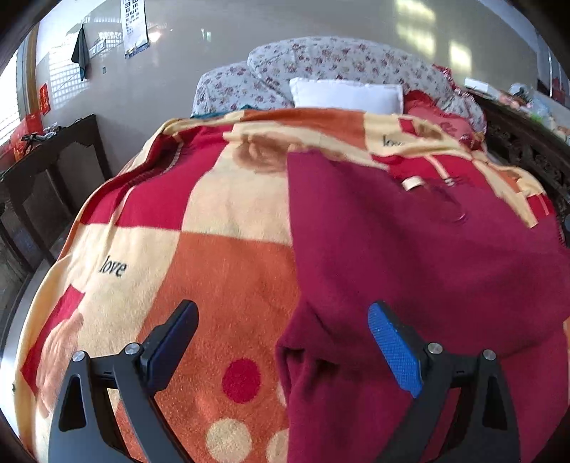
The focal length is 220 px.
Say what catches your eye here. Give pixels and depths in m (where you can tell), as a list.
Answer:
- sweater (409, 256): 0.155 m
- floral quilt (320, 60): 0.600 m
- blanket (228, 270): 0.181 m
- dark cabinet (46, 167)
- white pillow (345, 94): 0.588 m

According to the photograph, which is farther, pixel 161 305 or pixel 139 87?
pixel 139 87

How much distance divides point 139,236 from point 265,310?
0.527 ft

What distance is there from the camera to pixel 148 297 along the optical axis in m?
0.160

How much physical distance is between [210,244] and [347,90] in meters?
0.699

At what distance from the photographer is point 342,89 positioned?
0.592 m

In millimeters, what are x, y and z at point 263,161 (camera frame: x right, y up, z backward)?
(-27, 102, -275)

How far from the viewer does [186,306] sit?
0.319 ft

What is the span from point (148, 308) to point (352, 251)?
171 mm

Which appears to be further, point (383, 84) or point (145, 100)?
point (145, 100)

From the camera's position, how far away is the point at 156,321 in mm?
146

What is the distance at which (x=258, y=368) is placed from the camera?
0.443ft

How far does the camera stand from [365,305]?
135 mm

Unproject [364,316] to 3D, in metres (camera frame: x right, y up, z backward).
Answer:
(0.053, -0.050, -0.130)

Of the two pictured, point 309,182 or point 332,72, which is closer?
point 309,182

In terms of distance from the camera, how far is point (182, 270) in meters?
0.179

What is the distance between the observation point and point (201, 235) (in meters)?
0.198

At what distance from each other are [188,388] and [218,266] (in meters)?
0.105
